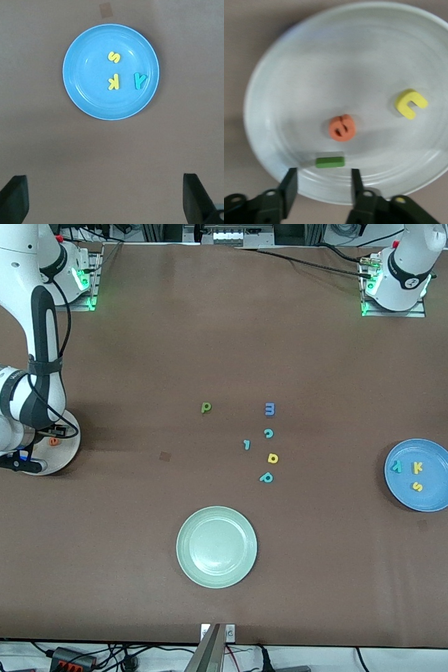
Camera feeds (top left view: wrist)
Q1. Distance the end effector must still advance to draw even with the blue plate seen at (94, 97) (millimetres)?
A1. 398 millimeters

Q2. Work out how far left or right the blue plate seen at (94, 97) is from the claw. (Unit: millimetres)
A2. left: 52 millimeters

